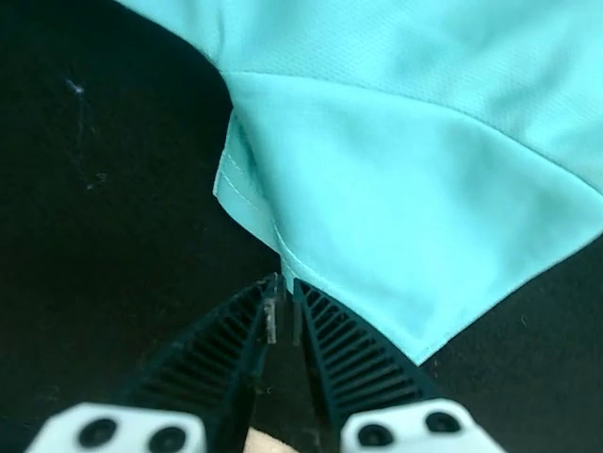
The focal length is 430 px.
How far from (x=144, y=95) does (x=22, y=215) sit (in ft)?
0.233

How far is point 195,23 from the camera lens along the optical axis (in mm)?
133

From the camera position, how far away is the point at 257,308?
117 mm

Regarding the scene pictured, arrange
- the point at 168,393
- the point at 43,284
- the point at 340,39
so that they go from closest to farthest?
the point at 168,393 < the point at 340,39 < the point at 43,284

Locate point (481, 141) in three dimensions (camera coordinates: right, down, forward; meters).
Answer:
(0.061, -0.026, 0.142)

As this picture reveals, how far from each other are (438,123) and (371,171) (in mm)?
26

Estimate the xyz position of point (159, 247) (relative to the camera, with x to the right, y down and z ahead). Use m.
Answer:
(-0.055, 0.011, 0.173)

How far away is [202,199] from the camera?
0.166 m

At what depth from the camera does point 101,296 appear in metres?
0.181

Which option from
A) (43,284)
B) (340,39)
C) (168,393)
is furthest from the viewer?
(43,284)

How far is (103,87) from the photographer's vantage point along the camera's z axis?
15.5 cm

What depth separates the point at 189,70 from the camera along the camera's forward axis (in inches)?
6.02

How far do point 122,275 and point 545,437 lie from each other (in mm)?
204

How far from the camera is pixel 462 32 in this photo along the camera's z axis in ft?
0.439

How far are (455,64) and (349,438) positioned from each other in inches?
4.48

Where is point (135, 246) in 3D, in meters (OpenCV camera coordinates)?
(-0.065, 0.010, 0.173)

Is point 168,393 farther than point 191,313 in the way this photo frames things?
No

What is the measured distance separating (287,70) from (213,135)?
4.0 cm

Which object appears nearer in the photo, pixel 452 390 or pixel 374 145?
pixel 374 145

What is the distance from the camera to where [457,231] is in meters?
0.153

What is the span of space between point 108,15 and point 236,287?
0.362 ft

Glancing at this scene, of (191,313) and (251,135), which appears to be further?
(191,313)

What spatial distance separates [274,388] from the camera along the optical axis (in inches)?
7.71
